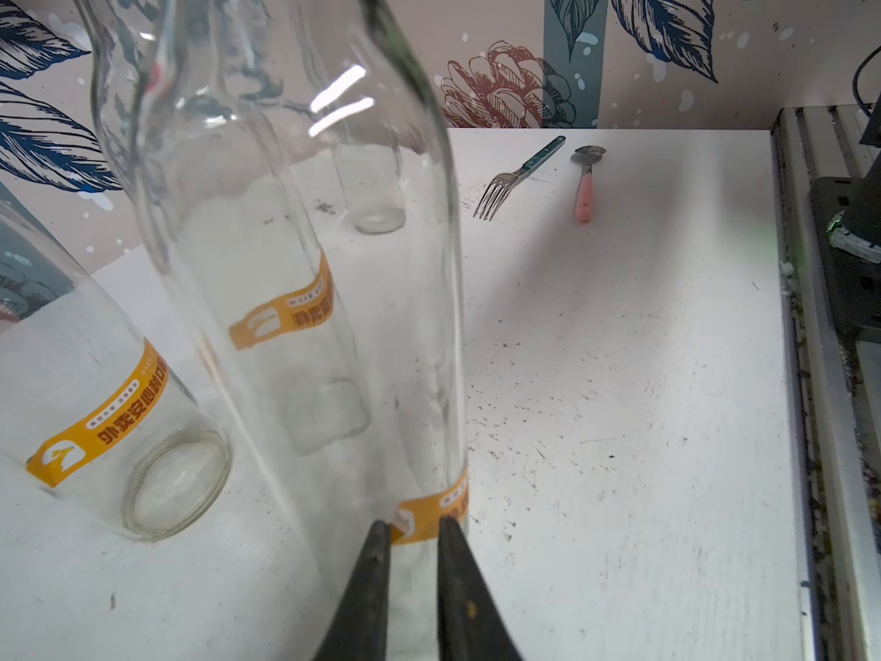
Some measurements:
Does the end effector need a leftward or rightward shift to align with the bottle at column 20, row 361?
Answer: left
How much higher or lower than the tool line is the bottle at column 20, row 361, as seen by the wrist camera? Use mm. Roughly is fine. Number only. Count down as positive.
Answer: -11
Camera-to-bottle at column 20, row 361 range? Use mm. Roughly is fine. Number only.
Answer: 142
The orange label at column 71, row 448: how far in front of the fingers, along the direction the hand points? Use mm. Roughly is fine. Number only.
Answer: 59
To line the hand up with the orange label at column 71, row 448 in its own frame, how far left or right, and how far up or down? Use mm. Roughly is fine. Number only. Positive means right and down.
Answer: [-148, 30]
